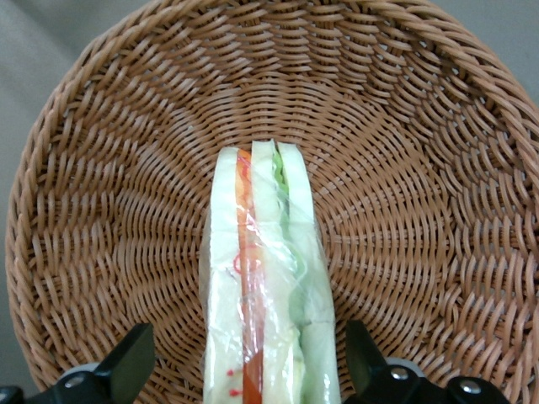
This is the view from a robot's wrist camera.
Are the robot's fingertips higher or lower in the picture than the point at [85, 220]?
lower

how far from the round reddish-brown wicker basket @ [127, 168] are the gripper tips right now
12.9 centimeters

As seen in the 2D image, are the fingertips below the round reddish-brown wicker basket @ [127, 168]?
yes

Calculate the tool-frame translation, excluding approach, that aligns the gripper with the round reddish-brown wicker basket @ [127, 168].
8.5 centimeters left, 6.8 centimeters up

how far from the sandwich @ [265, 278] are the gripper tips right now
4.4 centimeters

